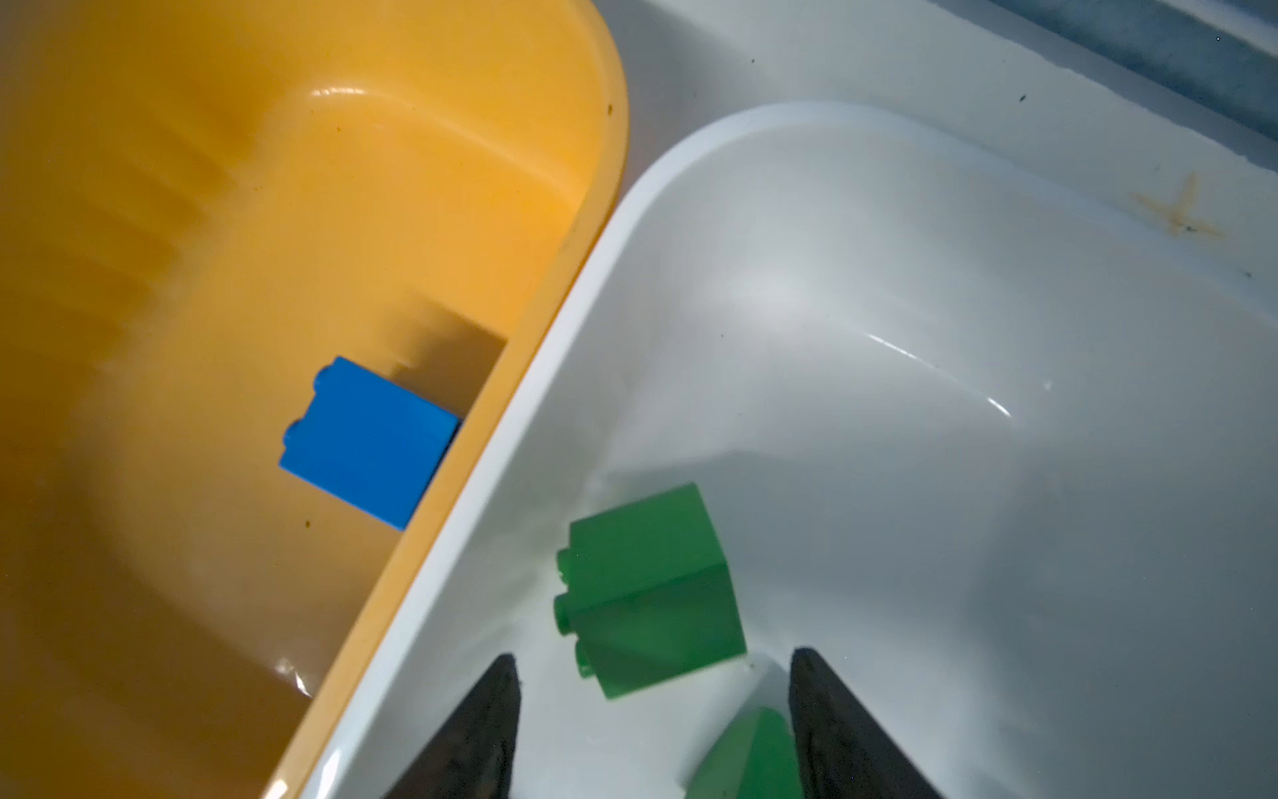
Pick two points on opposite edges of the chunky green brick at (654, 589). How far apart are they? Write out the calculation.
Physical span: about 4.5 cm
Edge pixels: (556, 622), (727, 565)
Span in the image = sqrt((727 - 556)^2 + (622 - 565)^2) = 180 px
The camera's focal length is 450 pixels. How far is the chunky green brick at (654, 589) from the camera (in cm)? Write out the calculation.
Depth = focal length * physical span / span in the image = 450 * 4.5 / 180 = 11.2 cm
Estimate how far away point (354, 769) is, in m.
0.08
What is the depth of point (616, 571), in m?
0.12
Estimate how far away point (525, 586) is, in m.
0.13
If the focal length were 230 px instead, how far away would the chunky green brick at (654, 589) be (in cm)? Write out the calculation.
Depth = focal length * physical span / span in the image = 230 * 4.5 / 180 = 5.8 cm
